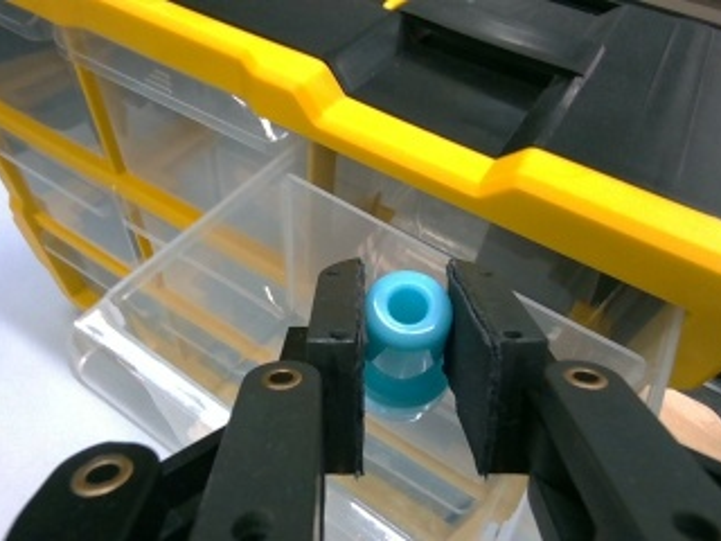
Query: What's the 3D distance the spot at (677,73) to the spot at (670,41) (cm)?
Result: Approx. 2.7 centimetres.
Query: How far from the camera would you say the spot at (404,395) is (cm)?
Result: Approx. 10.0 centimetres.
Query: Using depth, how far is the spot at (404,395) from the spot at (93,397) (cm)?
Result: Approx. 38.2 centimetres.
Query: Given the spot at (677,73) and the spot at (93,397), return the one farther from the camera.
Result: The spot at (93,397).
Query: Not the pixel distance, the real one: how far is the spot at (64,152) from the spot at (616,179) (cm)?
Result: Approx. 27.0 centimetres.
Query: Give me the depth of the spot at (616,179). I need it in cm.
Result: Approx. 12.5 centimetres.
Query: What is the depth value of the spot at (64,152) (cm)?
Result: Approx. 26.5 centimetres.
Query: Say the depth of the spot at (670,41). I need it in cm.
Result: Approx. 18.6 centimetres.
